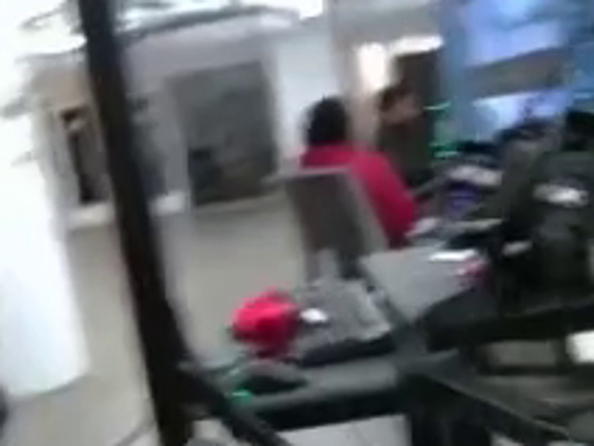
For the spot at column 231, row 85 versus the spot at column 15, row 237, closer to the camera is the spot at column 15, row 237.
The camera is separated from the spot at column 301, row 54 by 577 cm.
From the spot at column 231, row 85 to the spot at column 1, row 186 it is 181 cm.
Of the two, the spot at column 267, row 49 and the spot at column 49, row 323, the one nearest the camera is the spot at column 49, row 323.
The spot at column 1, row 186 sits 456 cm from the camera.
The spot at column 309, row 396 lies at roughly 126 cm from the camera.
